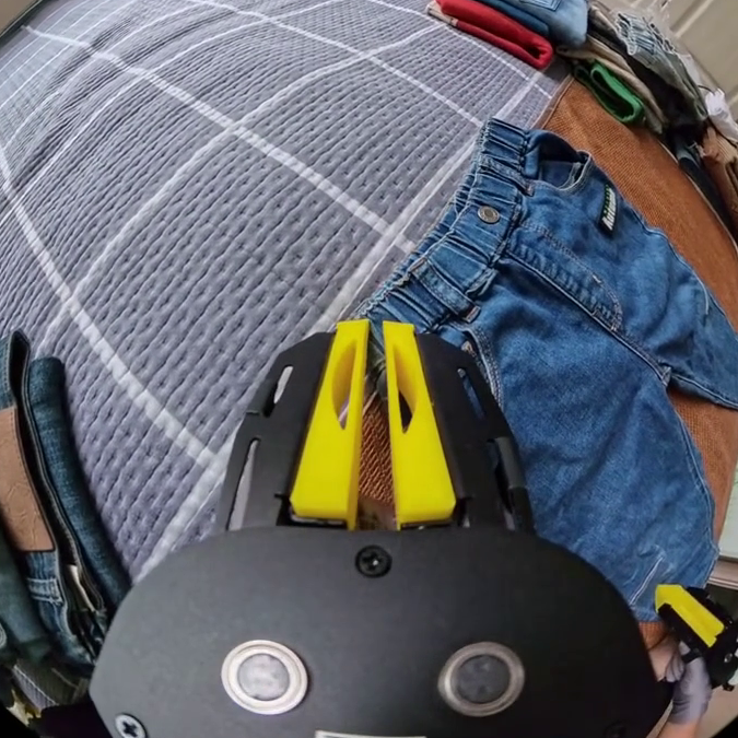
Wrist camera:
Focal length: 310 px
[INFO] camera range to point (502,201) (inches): 8.8
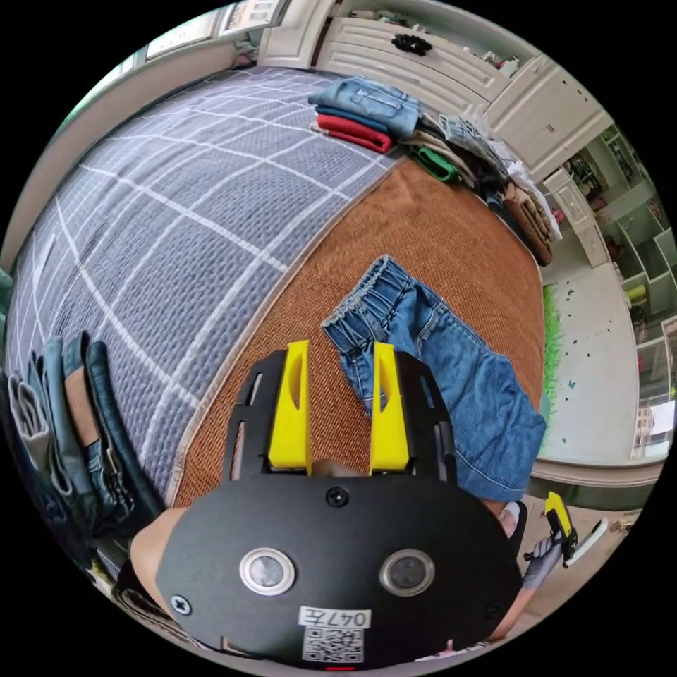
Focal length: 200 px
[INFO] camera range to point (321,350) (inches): 9.7
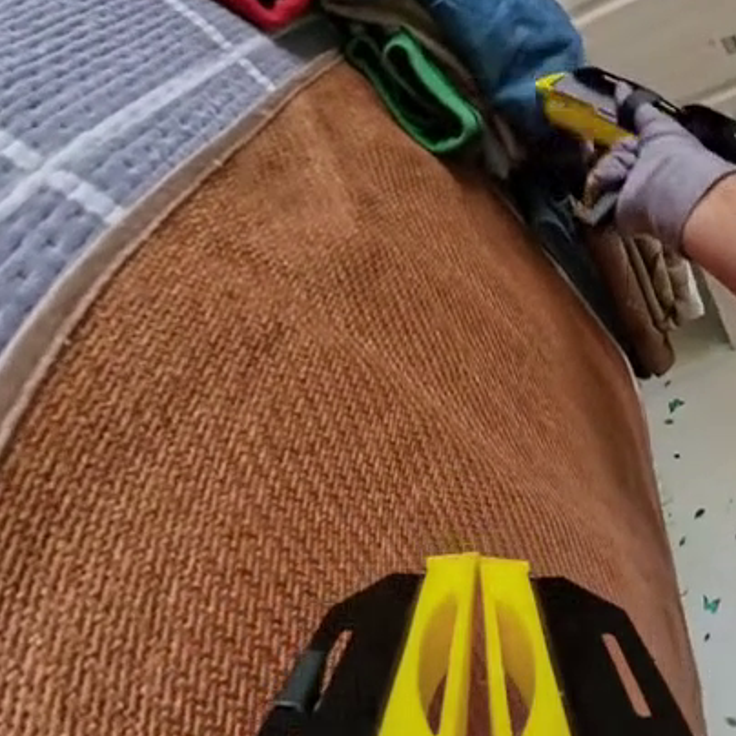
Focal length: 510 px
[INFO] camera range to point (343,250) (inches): 12.3
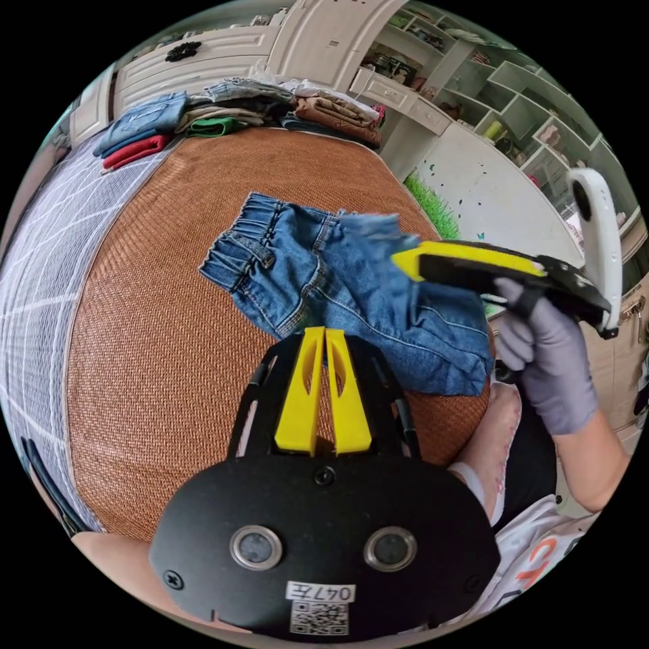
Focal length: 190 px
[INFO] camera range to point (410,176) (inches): 55.7
